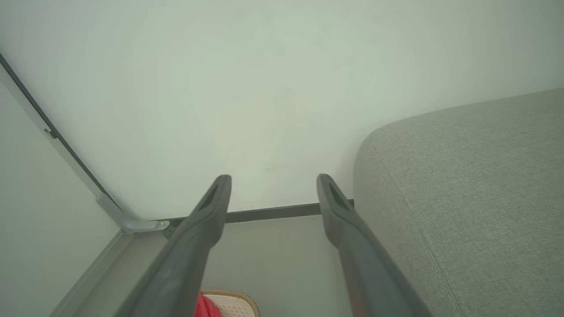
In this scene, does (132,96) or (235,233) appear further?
(235,233)

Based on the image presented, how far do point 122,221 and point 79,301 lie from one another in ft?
0.951

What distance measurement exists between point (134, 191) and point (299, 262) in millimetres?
662

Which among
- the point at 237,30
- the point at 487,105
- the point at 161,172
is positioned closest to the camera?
the point at 487,105

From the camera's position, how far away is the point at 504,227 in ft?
0.654

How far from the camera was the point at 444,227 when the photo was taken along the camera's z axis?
0.232 m

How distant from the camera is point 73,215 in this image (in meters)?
0.700

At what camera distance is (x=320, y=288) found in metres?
0.552

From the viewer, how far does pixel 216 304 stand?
1.545 ft

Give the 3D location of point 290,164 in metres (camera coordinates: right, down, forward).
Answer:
(0.026, -0.031, 0.645)

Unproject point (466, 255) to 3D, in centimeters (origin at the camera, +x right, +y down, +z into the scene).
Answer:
(18.1, 7.8, 20.2)

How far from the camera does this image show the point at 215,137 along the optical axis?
62.5 centimetres

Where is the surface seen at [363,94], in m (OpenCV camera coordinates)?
(0.191, -0.189, 0.500)

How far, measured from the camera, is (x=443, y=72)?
44.8 centimetres

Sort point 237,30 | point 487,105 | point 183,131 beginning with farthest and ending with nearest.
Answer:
point 183,131 → point 237,30 → point 487,105

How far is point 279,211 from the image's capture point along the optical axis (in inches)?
30.03

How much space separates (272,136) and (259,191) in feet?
0.692

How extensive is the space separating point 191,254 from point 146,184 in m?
0.845

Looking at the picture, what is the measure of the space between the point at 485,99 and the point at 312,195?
0.492 m

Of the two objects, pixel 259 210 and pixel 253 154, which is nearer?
pixel 253 154

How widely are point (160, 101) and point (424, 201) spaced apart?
2.116 feet

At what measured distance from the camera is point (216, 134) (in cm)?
62.1

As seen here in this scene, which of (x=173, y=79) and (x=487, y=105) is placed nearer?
(x=487, y=105)
